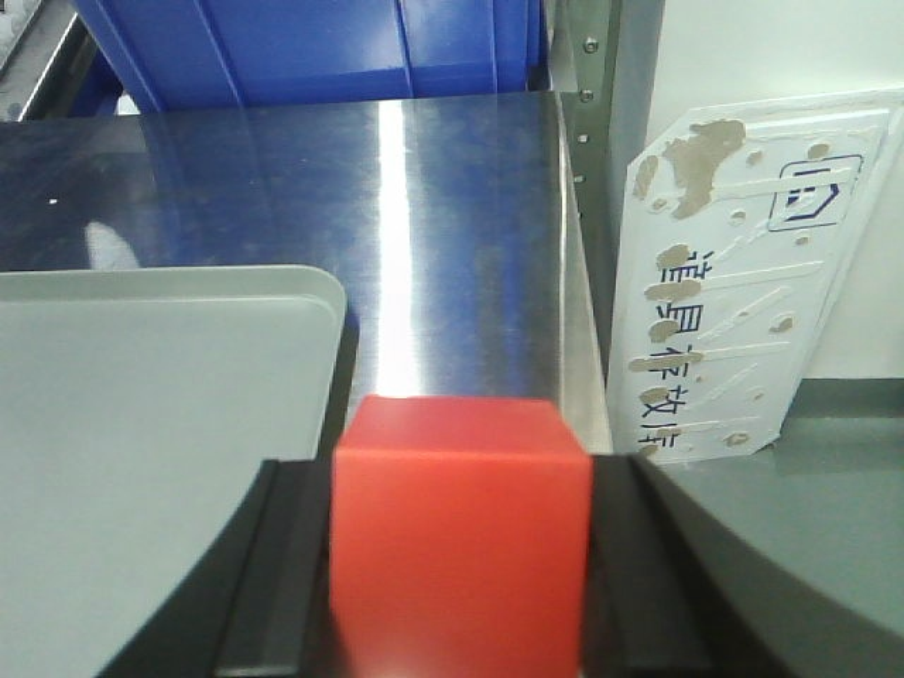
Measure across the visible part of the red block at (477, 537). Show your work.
True span ≈ 3.3 cm
Endpoints: (330, 536), (589, 539)
Apparent span = √((589 − 330)² + (539 − 536)²) = 259 px
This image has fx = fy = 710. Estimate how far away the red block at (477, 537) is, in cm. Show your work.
Depth = focal length × true span / apparent span = 710 × 3.3 / 259 = 9.0 cm
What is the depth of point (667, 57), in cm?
70.1
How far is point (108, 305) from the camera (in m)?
0.395
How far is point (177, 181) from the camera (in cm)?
48.2
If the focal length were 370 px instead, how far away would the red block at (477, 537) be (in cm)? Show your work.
Depth = focal length × true span / apparent span = 370 × 3.3 / 259 = 4.7 cm
